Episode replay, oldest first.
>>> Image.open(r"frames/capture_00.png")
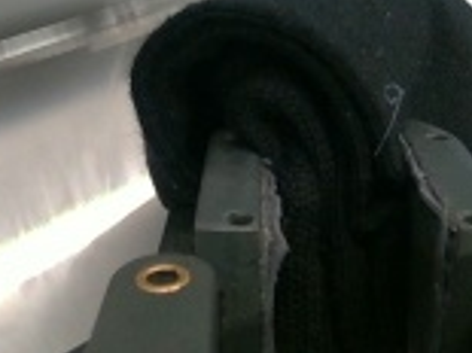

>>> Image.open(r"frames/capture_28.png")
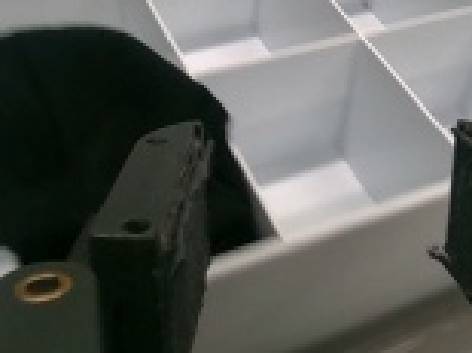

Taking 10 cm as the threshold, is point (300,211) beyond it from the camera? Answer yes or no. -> yes
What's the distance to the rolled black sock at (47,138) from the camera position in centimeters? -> 17.1
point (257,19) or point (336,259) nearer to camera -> point (336,259)
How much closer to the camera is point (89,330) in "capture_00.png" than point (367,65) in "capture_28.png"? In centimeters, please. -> 8.9
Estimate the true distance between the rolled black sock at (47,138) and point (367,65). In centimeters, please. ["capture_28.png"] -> 10.8
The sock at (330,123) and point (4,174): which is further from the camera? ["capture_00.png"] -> point (4,174)
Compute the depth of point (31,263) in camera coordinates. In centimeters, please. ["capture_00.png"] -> 13.3
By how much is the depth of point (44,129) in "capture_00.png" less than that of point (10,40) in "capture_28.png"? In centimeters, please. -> 3.3
